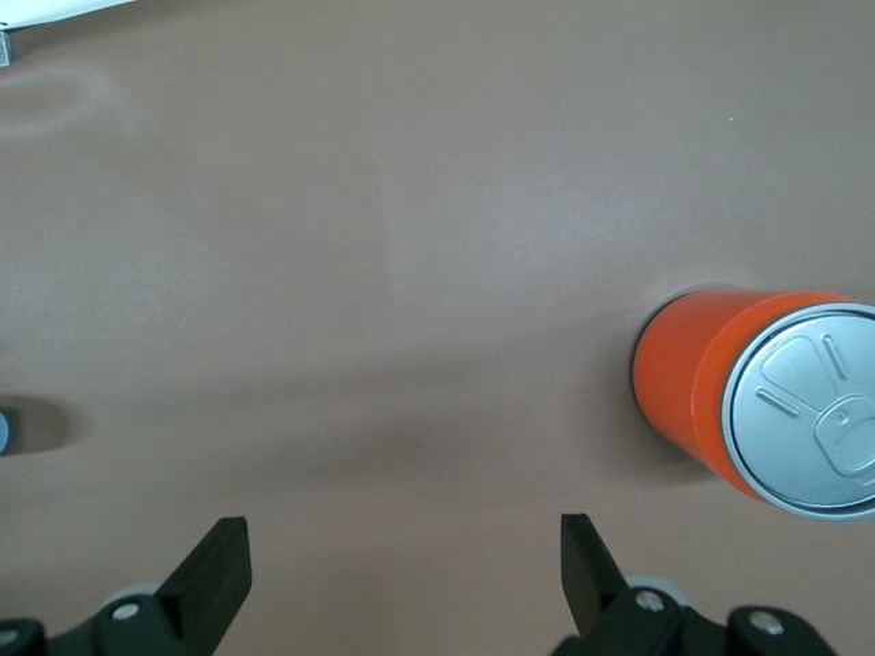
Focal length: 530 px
Determine the left-right offset of the brushed grey metal lid at pixel (800, 386) from the fingertips.
Options: left by 283 millimetres | right by 283 millimetres
Answer:
right by 283 millimetres
Should the hand be moved left or right to match up with the orange can at pixel (755, 379)?
Options: left | right
Answer:
right
How far forward until the jaws are level with the orange can at pixel (755, 379)?
Options: 231 millimetres | 472 millimetres | 966 millimetres
Answer:
231 millimetres
